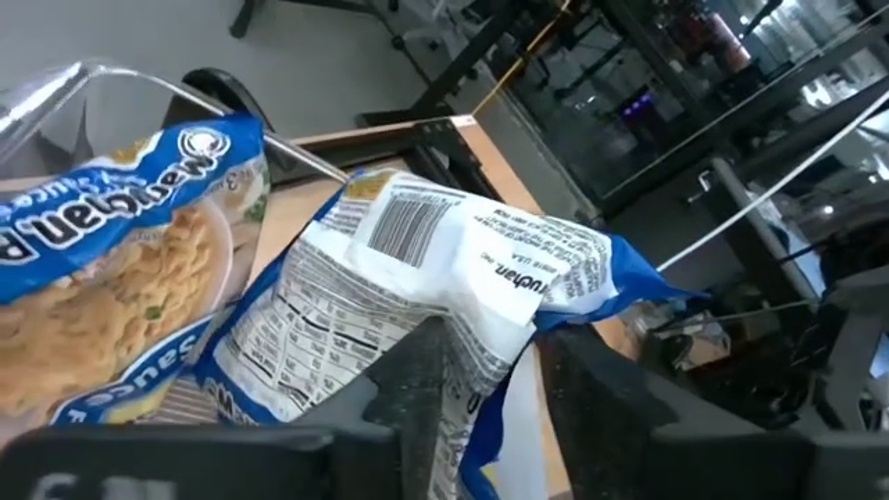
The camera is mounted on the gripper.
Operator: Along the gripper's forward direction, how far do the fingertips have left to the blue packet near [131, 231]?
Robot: Still 1.9 cm.
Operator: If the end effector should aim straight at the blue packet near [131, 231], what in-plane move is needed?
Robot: You'd go 9.6 cm left and 2.0 cm up.
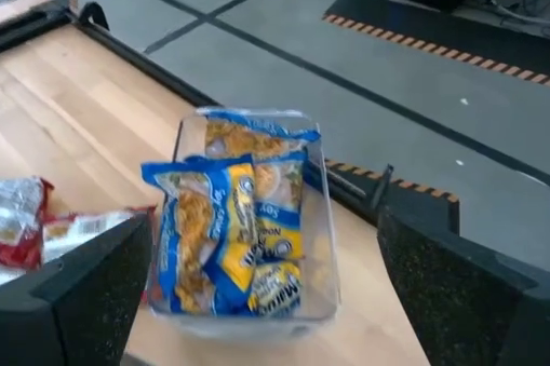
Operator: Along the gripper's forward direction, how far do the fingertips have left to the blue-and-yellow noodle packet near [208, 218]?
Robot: Still 17.3 cm.
